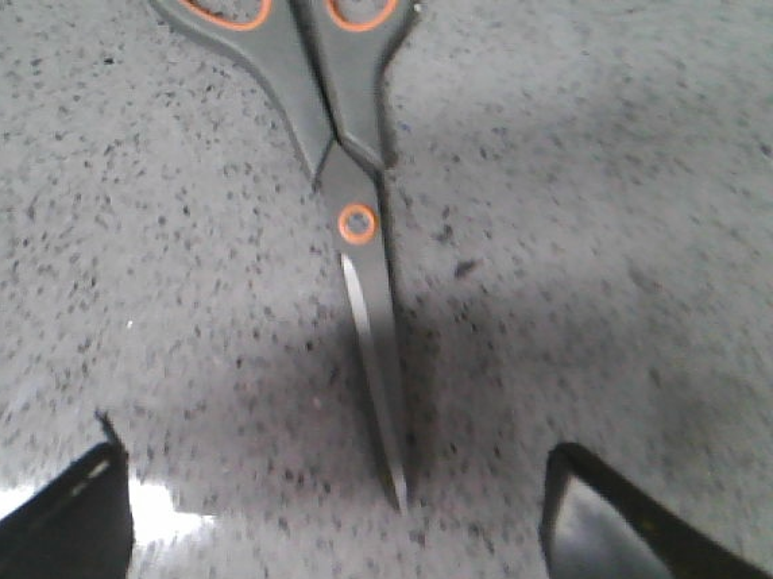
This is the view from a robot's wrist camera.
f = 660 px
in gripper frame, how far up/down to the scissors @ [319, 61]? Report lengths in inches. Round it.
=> up 3 in
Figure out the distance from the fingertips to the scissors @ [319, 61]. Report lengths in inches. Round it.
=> roughly 5 in
